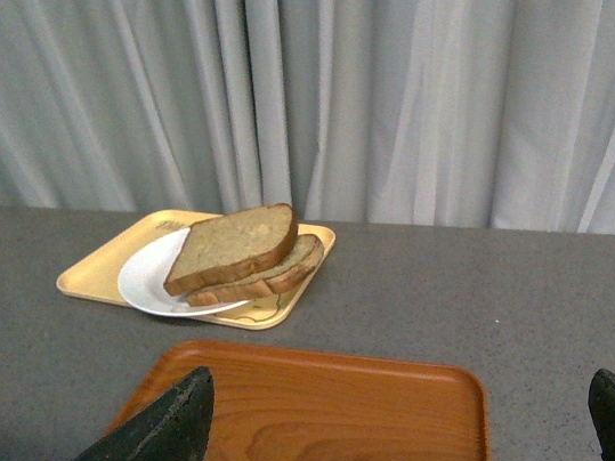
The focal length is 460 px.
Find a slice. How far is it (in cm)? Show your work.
Pixel: (228, 248)
Edge pixels: (175, 261), (297, 231)
Size in pixels = √((297 − 175)² + (261 − 231)²) = 126 px
True size ≈ 14.0 cm
Distance = focal length × true size ÷ size in pixels = 460 × 14.0 ÷ 126 = 51.1 cm
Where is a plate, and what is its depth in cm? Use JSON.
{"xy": [142, 276], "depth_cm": 55.1}
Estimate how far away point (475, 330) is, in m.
0.486
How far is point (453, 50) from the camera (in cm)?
54.5
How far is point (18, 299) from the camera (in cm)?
54.9
